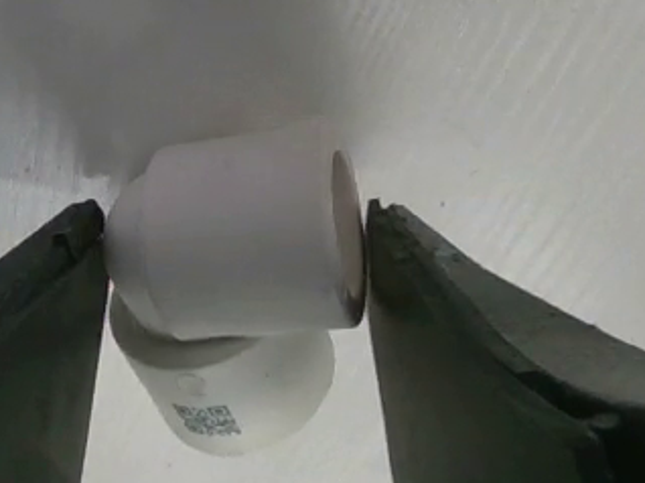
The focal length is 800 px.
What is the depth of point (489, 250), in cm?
17.8
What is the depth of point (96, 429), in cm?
20.2
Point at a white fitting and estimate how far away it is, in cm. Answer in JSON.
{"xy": [230, 396], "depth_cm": 13.6}
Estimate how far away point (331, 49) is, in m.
0.142
